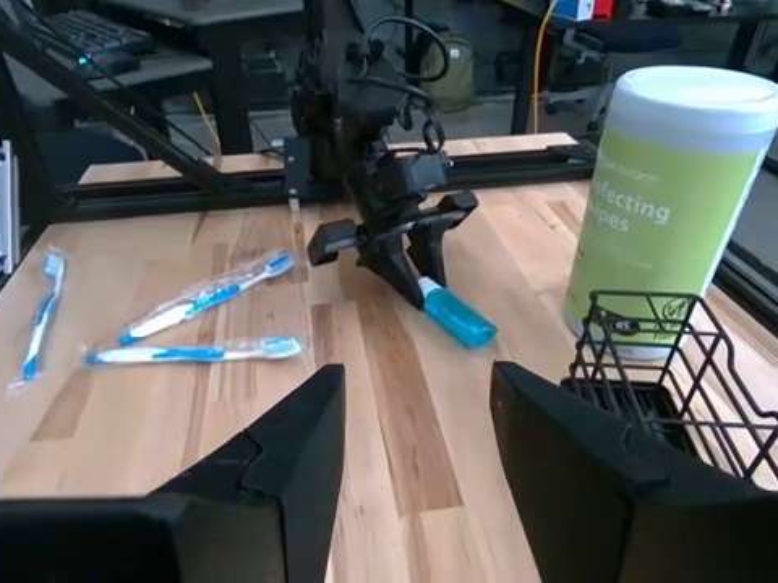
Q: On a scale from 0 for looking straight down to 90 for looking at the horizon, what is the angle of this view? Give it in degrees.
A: 53
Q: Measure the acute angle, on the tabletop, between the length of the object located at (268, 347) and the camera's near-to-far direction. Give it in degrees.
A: 87
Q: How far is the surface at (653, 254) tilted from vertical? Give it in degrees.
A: 2
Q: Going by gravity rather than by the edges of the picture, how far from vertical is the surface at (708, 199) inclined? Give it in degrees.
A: 1
